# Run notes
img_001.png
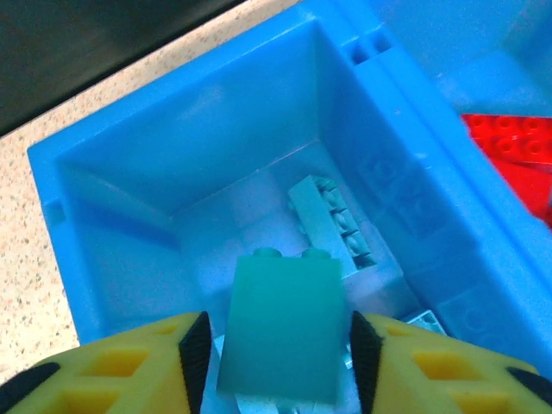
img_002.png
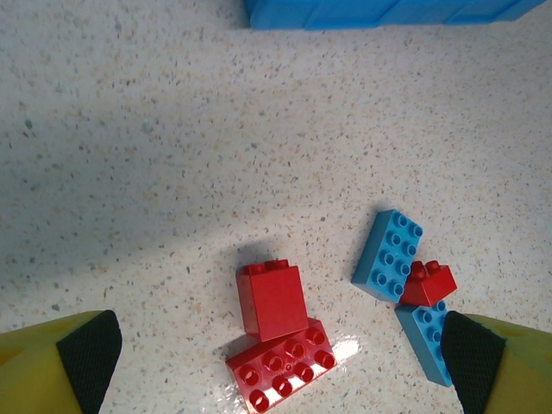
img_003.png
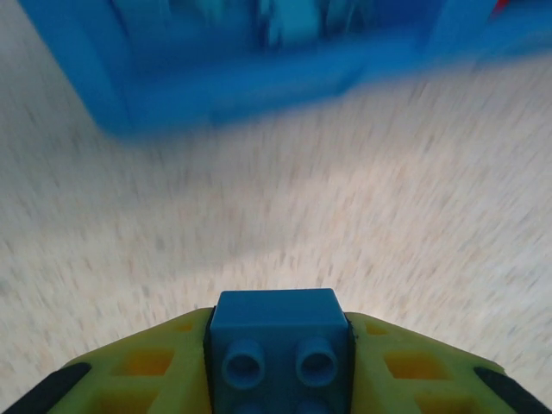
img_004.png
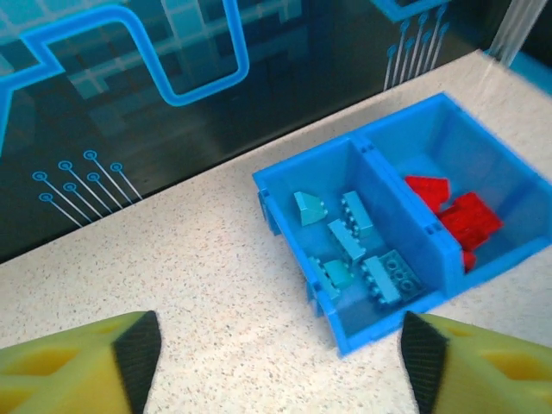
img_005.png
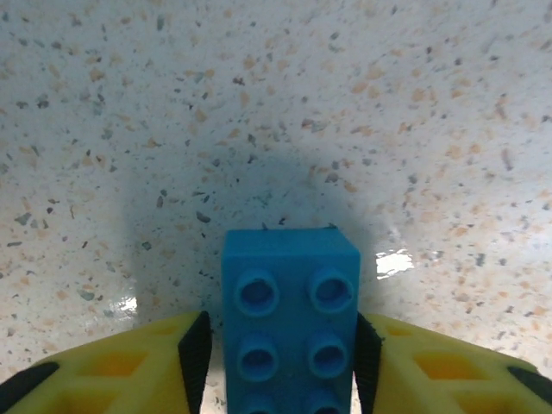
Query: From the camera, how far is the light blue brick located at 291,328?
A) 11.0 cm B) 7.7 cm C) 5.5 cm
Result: B)
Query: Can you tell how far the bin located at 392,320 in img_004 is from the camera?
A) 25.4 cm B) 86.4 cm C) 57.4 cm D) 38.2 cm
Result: D)
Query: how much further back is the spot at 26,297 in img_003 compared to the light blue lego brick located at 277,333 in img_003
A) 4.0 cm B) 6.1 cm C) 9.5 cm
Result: C)
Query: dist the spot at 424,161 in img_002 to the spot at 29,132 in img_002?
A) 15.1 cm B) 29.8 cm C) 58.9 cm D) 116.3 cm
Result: B)
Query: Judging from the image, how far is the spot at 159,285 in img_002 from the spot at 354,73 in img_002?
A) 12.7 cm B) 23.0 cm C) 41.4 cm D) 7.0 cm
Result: B)
